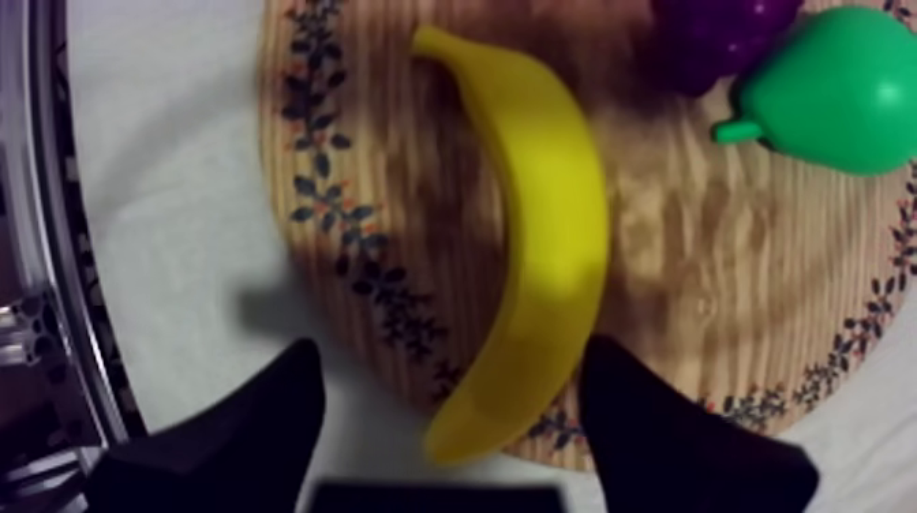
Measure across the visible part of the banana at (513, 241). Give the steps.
True size ≈ 12.2 cm
Opposite edges: (508, 51), (520, 434)
Size in the image = √((520 - 508)² + (434 - 51)²) = 383 px
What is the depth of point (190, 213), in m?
0.18
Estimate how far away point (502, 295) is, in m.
0.19
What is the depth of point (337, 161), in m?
0.17
